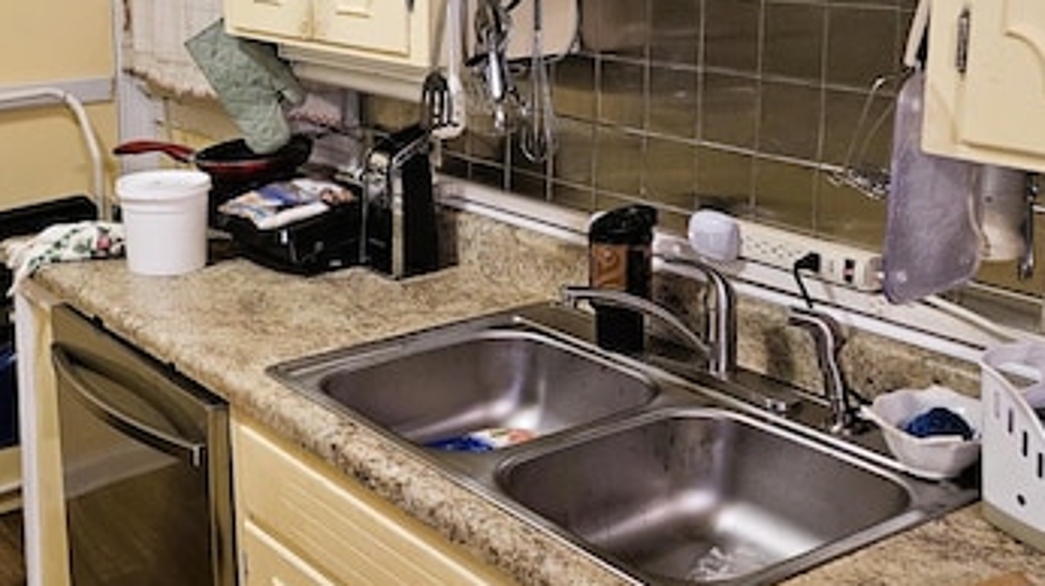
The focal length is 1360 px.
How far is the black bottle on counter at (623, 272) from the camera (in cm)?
192.5
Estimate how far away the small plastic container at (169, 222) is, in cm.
231.6
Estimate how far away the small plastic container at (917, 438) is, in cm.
150.5
